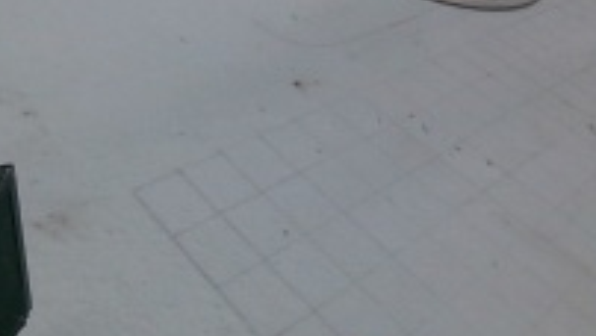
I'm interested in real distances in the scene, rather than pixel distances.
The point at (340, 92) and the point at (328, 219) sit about 8.0 cm from each other.
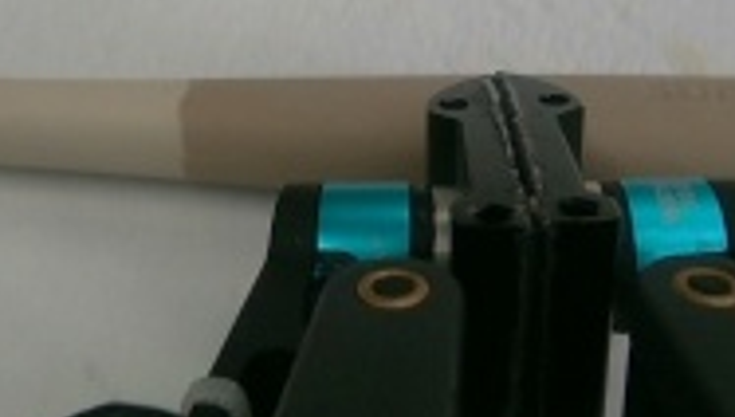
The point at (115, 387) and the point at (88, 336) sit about 0.8 cm from each other.
